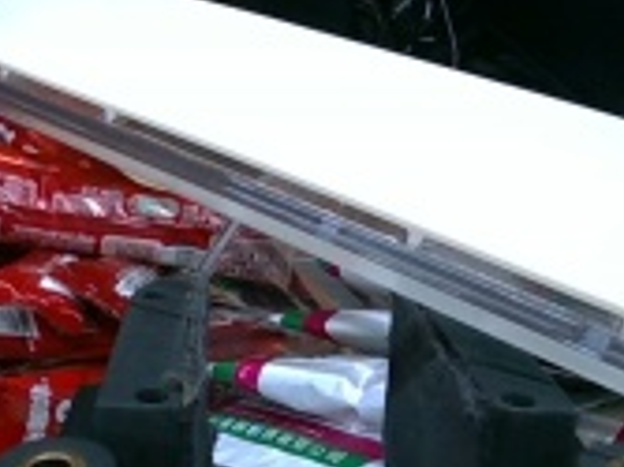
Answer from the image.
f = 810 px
[request] Looking at this photo, what's the depth of the spot at pixel [427, 95]?
[reply] Looks like 8.1 inches.
[request] distance from camera to the spot at pixel [80, 39]?
[reply] The spot at pixel [80, 39] sits about 9.3 inches away.
[request] In three-dimensional space, how far apart are the spot at pixel [439, 431] and the spot at pixel [599, 9]?
[reply] Estimated: 65.8 inches.
[request] Give the depth of the spot at pixel [412, 218] relative to the camera.
[reply] It's 6.5 inches away.
